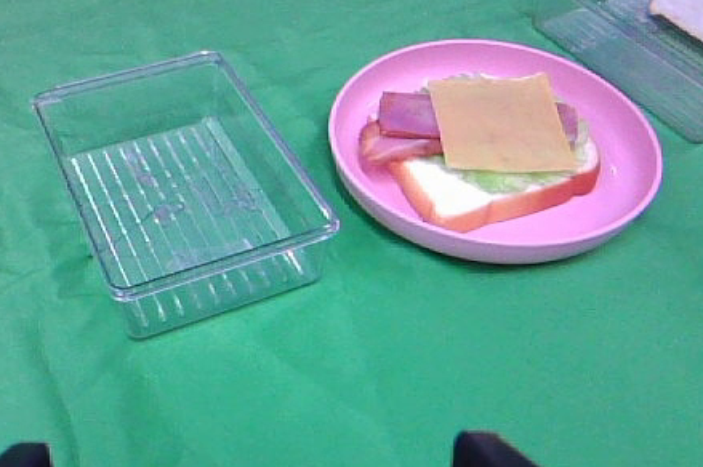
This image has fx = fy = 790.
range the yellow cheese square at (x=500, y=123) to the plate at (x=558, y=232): 0.082 metres
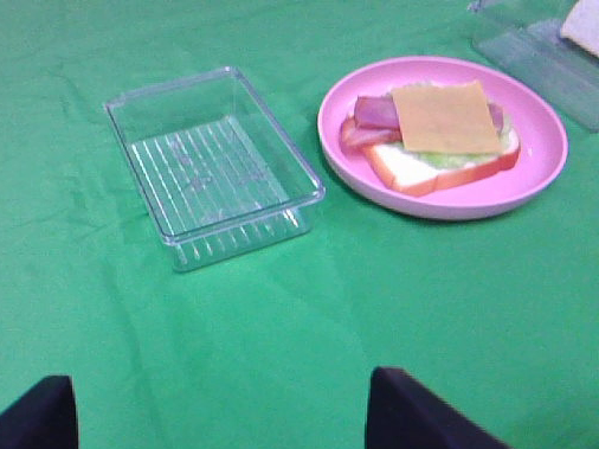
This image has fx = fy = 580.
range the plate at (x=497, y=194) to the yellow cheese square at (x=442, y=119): 0.083 metres
